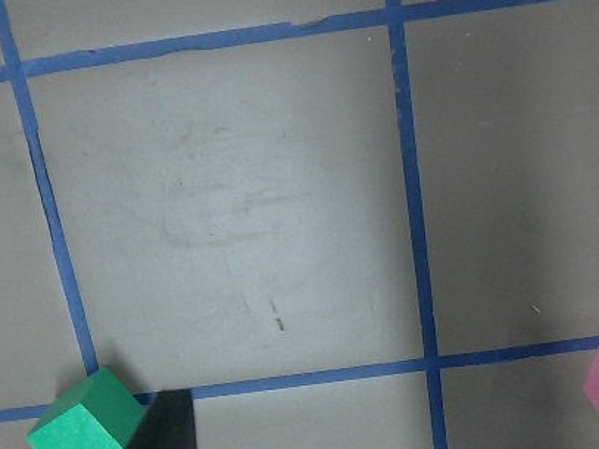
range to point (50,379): 0.503 metres
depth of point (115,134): 0.450 metres
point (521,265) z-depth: 0.455 metres
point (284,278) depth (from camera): 0.470 metres
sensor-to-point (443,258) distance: 0.458 metres
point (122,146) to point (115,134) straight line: 0.009 metres
